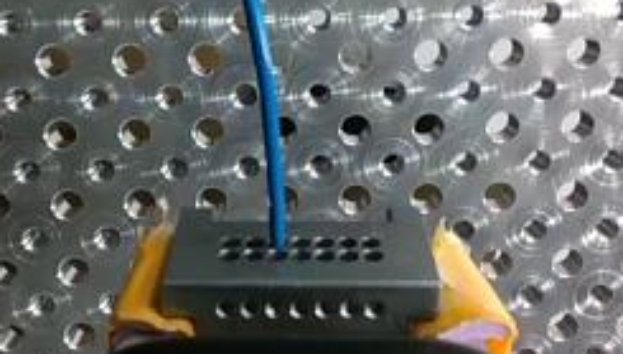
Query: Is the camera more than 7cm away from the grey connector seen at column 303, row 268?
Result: Yes.
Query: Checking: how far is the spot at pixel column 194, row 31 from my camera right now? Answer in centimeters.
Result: 19.9cm.
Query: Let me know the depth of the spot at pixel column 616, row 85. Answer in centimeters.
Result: 20.8cm.
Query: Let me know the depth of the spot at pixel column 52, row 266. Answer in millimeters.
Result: 216mm.
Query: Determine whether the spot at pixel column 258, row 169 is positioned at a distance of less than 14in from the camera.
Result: Yes.
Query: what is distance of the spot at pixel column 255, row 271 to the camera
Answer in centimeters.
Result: 11.5cm.
